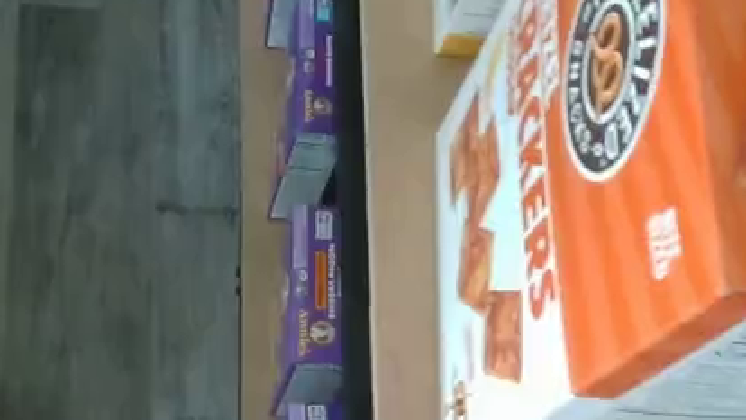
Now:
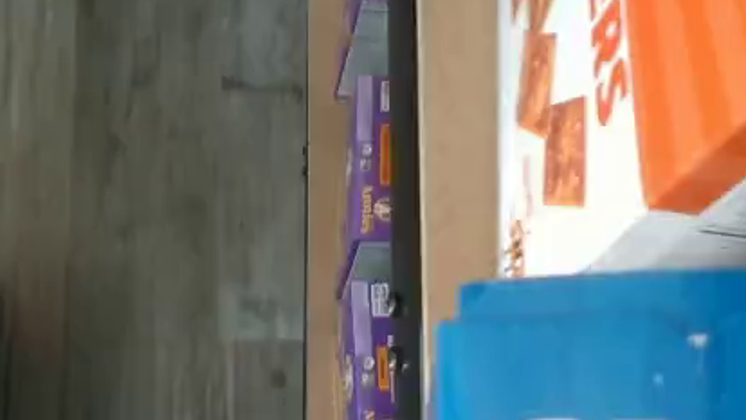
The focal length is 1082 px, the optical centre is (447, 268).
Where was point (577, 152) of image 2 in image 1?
[514, 335]
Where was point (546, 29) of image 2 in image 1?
[484, 224]
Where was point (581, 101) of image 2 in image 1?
[516, 294]
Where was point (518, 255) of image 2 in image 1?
[460, 412]
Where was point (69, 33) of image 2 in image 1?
[5, 161]
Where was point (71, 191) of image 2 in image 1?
[5, 316]
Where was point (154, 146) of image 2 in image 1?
[88, 270]
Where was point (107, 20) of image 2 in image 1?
[43, 149]
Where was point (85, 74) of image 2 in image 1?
[21, 201]
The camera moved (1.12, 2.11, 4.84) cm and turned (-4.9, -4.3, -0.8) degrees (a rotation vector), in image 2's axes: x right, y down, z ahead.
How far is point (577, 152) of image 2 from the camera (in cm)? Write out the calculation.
Same point in image 1: (514, 335)
Lens distortion: small
With the camera's turn undone = (514, 335) rotated by (4.9, 4.3, 0.8) degrees = (596, 244)
Disparity in y = 244 - 152 = 92 px
Pixels from centre = 244 - 268 = -24 px
Depth = (focal length * move down - pixels from centre * move ahead) / disparity = (1082 * 2.11 - (-24) * 4.84) / 92 = (2283.02 - (-116.16)) / 92 = 2399.18 / 92 = 26.1 cm
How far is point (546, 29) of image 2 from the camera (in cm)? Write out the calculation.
Same point in image 1: (484, 224)
Lens distortion: small
With the camera's turn undone = (484, 224) rotated by (4.9, 4.3, 0.8) degrees = (568, 131)
Disparity in y = 131 - 29 = 102 px
Pixels from centre = 131 - 268 = -137 px
Depth = (focal length * move down - pixels from centre * move ahead) / disparity = (1082 * 2.11 - (-137) * 4.84) / 102 = (2283.02 - (-663.08)) / 102 = 2946.1 / 102 = 28.9 cm
